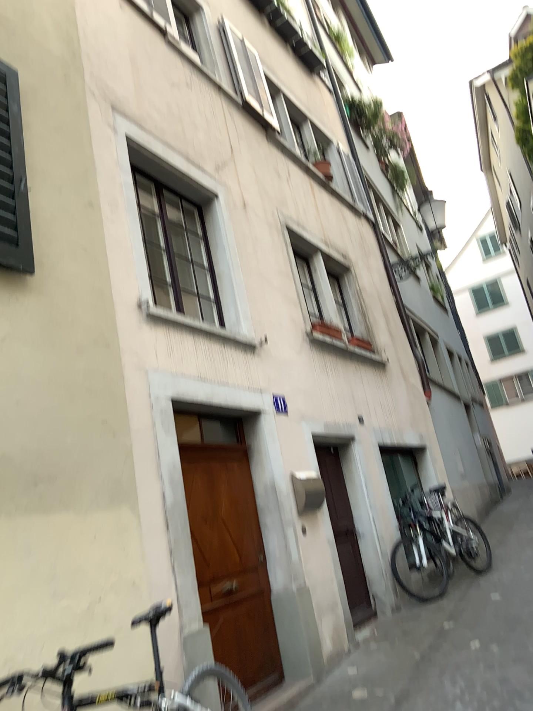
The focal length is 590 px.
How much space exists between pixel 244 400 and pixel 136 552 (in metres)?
1.66

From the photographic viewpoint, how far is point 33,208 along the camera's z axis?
10.8 feet

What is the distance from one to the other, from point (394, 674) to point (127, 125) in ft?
14.5

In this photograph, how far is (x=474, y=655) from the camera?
4141 millimetres

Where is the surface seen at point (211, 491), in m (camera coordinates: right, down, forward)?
(-0.40, 0.98, 4.22)

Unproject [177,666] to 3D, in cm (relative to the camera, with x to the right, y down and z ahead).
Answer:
(-48, 166, 314)

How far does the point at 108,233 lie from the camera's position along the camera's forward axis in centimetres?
381

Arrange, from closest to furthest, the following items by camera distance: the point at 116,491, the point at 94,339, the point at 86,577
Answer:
1. the point at 86,577
2. the point at 116,491
3. the point at 94,339

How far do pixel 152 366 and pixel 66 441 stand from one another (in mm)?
912

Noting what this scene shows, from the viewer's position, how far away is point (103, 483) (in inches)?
123

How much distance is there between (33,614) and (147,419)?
1273 mm

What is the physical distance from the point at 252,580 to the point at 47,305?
2481mm

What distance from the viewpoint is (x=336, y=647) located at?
4.68 m

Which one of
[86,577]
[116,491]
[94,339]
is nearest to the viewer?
[86,577]

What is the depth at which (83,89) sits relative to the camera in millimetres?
3982

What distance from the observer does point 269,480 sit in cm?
463

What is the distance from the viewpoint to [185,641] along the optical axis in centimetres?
322

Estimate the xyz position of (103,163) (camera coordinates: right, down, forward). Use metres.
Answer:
(-1.11, -1.28, 4.01)

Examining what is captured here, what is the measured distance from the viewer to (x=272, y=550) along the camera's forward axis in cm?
450

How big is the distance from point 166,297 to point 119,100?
155 cm

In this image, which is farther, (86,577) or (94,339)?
(94,339)

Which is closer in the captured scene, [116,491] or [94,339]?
[116,491]
